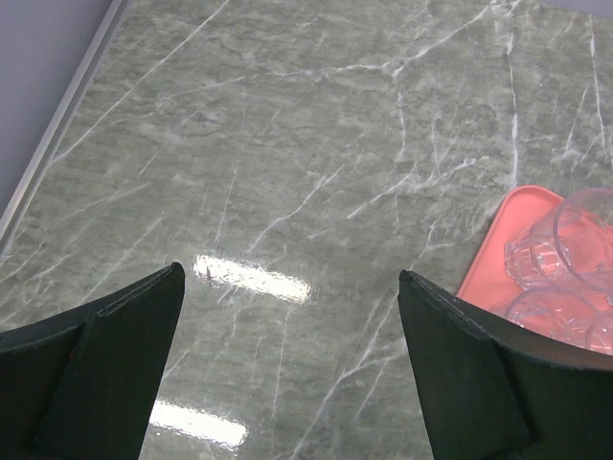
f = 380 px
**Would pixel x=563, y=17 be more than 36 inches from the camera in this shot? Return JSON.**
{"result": false}

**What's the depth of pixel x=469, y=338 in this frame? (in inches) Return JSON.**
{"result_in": 3.3}

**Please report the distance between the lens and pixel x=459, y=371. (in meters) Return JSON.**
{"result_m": 0.091}

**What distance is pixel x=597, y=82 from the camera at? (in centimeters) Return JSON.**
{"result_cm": 42.9}

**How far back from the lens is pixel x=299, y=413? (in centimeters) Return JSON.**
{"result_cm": 32.8}

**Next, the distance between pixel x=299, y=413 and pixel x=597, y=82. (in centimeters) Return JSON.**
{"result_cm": 48.8}

